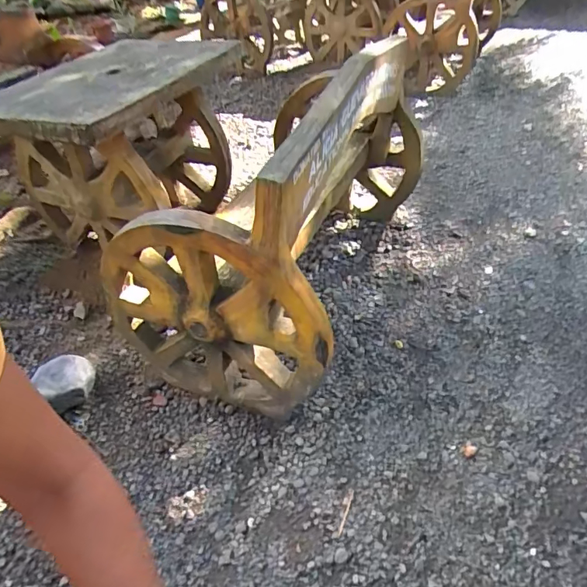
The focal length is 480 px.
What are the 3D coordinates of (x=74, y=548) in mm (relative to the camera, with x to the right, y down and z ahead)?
(-164, 191, 357)

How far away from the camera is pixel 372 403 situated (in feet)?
4.734

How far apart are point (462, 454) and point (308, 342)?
21.86 inches

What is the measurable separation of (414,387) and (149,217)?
0.937 m

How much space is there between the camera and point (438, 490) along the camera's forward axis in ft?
4.062

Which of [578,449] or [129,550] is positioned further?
[578,449]

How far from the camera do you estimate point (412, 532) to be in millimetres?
1151

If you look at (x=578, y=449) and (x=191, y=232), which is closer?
(x=191, y=232)

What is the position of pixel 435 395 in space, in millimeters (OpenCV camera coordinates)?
(439, 314, 1463)

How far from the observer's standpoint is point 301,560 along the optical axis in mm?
1119

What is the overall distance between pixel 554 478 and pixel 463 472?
0.756 ft

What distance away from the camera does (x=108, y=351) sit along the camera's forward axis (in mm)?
1675

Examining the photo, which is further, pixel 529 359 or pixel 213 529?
pixel 529 359

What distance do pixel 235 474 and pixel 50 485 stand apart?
101.4 centimetres

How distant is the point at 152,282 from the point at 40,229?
4.409ft

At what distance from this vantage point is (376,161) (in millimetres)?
1950

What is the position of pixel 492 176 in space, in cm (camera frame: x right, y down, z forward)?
(102.4, -60.1, 244.1)

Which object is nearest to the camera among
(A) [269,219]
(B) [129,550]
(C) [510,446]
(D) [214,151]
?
(B) [129,550]

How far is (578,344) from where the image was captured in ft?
5.185

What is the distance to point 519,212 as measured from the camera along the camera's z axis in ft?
7.149

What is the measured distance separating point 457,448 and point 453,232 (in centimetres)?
108.5

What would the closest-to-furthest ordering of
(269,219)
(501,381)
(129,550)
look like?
(129,550) < (269,219) < (501,381)

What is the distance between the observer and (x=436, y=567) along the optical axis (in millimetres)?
1094
